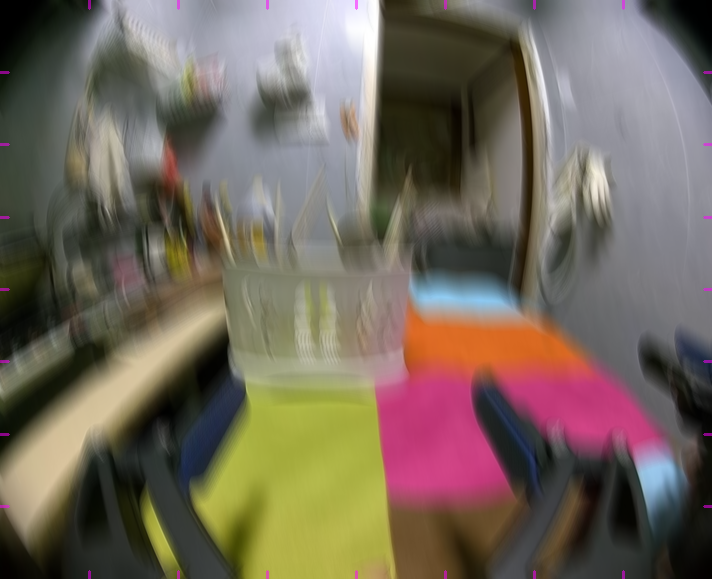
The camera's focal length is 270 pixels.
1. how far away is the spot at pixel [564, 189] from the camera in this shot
around 73.2 centimeters
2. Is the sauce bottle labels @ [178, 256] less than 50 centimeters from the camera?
no
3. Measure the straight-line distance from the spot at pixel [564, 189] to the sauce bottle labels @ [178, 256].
around 131.0 centimeters
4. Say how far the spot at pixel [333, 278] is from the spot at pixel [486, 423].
around 16.4 centimeters
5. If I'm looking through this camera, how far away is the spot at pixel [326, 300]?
around 23.0 centimeters
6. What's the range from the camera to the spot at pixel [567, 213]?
around 72.3 centimeters
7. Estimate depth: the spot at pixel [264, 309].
around 22.8 centimeters
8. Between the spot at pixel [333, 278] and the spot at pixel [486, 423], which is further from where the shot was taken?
the spot at pixel [333, 278]
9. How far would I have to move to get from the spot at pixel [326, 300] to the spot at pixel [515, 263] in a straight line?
around 141.3 centimeters
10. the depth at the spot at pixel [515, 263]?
around 131.0 centimeters
